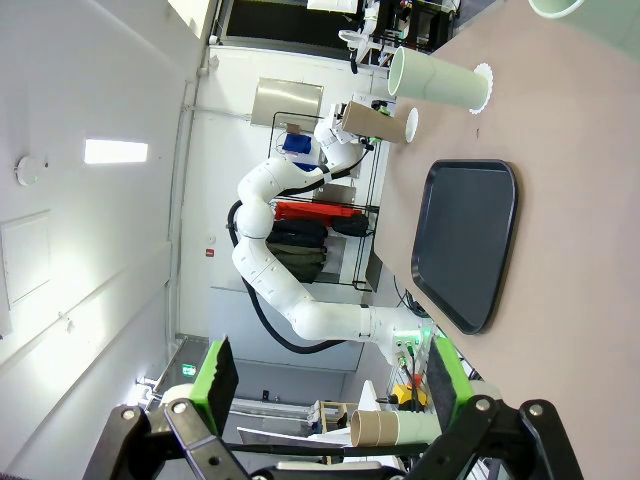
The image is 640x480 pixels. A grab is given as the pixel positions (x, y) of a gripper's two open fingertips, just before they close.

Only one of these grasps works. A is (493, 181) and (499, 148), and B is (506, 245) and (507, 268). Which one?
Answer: A

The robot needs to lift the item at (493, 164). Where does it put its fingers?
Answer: [[497, 252], [514, 268]]

